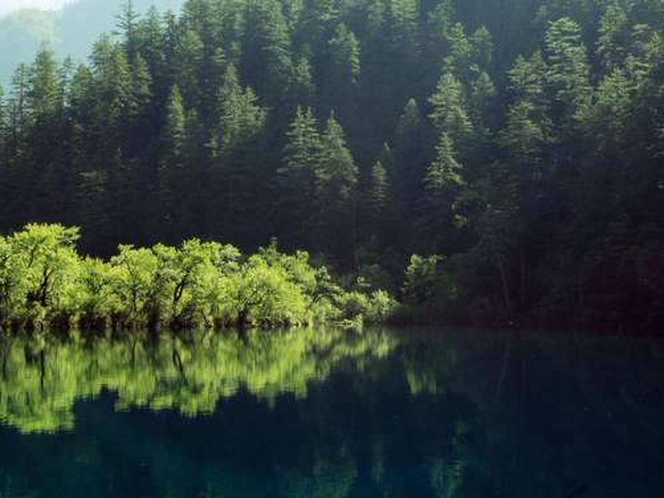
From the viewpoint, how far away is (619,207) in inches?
2190

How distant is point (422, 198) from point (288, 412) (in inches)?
1984

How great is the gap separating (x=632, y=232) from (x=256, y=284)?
26541mm

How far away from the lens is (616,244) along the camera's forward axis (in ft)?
180

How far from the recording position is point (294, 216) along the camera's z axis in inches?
3133

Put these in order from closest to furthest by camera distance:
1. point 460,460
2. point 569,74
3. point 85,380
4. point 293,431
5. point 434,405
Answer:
point 460,460 → point 293,431 → point 434,405 → point 85,380 → point 569,74

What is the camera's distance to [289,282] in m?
63.7

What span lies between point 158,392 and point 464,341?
2611 cm

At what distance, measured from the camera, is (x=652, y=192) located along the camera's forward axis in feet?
175

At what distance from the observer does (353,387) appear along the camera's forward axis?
3009 cm

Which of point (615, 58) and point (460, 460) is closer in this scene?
point (460, 460)

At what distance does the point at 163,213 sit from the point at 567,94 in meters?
39.3

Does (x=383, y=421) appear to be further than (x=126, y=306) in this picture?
No

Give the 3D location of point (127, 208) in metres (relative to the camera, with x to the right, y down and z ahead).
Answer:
(-20.06, -3.97, 79.45)

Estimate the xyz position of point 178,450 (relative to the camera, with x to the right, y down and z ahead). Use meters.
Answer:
(-3.63, 4.77, 19.12)

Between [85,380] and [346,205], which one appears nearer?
[85,380]

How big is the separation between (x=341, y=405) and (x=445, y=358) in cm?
1517

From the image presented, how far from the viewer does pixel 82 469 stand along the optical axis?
16998 millimetres

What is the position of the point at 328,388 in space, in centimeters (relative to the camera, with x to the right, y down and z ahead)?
(-15, 511, 2967)

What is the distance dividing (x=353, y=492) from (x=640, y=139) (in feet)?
150

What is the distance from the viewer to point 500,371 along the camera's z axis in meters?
34.6

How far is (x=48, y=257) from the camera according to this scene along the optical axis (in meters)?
53.9

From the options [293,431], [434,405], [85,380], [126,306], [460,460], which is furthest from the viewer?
[126,306]
